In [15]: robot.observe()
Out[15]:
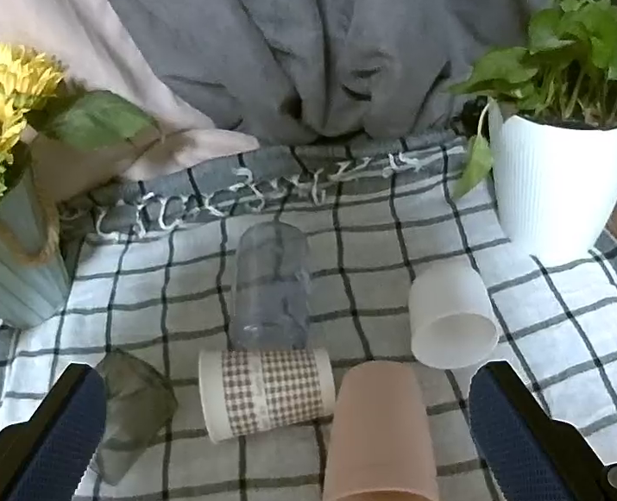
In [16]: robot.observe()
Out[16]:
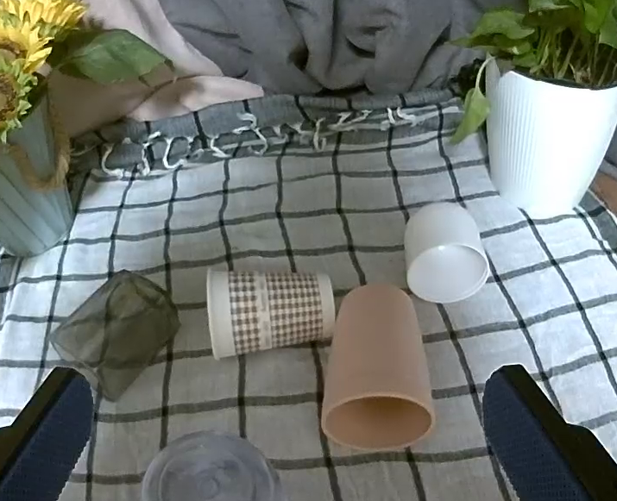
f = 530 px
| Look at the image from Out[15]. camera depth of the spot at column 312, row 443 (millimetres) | 367 |
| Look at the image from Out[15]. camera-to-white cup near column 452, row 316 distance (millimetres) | 359 |
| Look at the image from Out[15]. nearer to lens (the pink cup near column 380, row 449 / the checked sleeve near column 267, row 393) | pink cup |
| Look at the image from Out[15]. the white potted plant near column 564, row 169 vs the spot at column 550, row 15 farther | white potted plant near column 564, row 169 |
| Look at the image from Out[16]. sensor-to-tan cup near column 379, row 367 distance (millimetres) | 318 |
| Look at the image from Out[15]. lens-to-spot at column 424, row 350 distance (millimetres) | 381 |
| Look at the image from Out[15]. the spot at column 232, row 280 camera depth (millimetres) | 503 |
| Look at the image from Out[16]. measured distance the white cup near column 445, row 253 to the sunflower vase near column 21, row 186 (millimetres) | 382 |
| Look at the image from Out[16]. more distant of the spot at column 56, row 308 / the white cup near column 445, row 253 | spot at column 56, row 308 |
